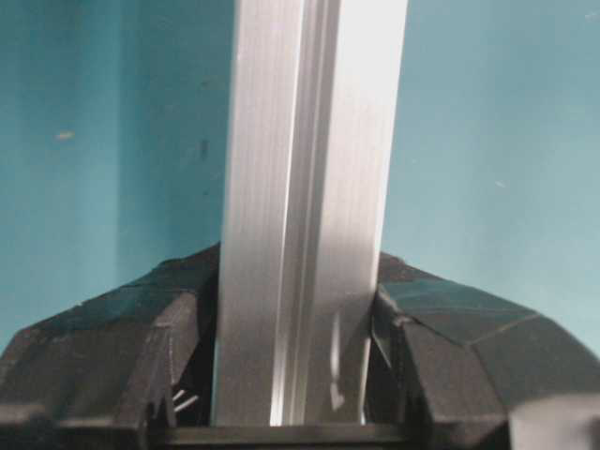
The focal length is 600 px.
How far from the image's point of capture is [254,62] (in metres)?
0.106

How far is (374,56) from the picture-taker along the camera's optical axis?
0.350ft

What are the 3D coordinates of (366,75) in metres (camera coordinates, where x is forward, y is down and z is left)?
(0.107, -0.026, -0.014)

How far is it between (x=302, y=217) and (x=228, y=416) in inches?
1.61

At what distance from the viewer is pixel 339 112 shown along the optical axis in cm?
10.7

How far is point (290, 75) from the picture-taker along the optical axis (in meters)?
0.107

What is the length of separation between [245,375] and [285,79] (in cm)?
5.6

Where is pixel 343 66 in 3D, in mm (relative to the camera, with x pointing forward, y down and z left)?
(106, -27, -10)

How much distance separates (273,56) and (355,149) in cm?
2.2

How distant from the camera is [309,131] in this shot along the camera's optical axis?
4.32 inches

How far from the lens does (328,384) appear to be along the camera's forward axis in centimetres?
11.4

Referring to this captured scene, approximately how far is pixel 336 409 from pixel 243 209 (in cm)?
4.3

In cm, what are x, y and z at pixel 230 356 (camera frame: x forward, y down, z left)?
(11.3, 2.6, 1.1)

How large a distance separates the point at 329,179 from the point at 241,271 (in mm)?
24

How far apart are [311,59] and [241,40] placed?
1.3 centimetres

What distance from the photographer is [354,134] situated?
108 millimetres

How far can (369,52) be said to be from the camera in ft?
0.350

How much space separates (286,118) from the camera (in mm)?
108
